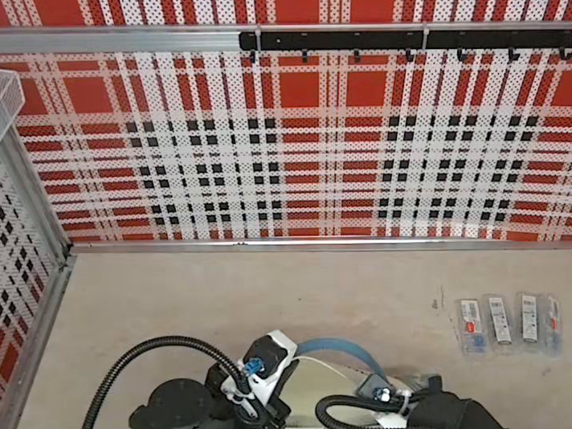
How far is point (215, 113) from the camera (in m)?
1.050
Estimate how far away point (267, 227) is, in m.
1.278
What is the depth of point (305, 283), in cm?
118.0
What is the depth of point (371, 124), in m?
1.074
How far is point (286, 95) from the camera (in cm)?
101.4
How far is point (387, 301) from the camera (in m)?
1.138
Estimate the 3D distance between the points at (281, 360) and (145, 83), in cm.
64.4
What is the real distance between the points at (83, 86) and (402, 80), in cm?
53.9
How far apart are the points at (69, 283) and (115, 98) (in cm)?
38.4
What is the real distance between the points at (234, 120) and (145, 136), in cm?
17.0
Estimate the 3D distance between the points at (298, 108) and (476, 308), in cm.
49.3
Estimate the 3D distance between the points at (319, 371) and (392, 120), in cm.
56.9
